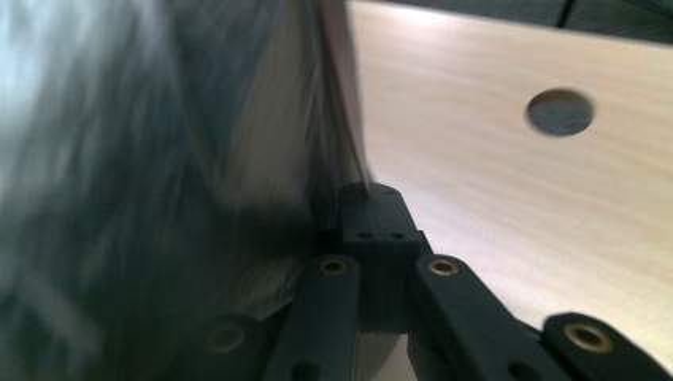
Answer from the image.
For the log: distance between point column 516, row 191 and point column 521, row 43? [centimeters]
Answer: That's roughly 15.8 centimeters.
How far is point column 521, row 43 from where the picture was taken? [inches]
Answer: That's 13.1 inches.
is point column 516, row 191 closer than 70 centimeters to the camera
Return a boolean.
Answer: true
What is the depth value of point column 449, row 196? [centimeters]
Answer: The camera is 29.5 centimeters from point column 449, row 196.
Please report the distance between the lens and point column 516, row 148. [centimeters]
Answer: Somewhere near 29.2 centimeters.
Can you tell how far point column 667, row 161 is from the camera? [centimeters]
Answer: About 24.9 centimeters.
